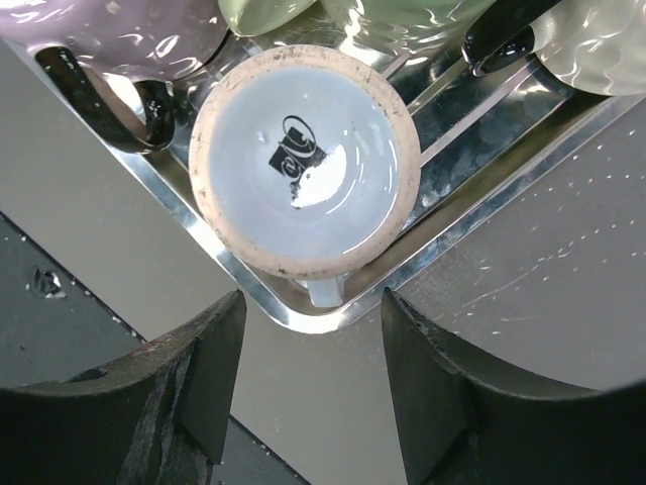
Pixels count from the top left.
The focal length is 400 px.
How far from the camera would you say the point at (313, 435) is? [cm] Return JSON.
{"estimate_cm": 25.2}
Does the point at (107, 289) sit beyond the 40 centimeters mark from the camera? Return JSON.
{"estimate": false}
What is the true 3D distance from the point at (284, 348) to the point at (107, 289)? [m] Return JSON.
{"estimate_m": 0.111}
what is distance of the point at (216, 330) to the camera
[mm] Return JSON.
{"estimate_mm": 105}
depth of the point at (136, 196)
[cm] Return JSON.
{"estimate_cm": 21.8}
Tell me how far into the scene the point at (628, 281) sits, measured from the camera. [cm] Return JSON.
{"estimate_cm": 21.0}
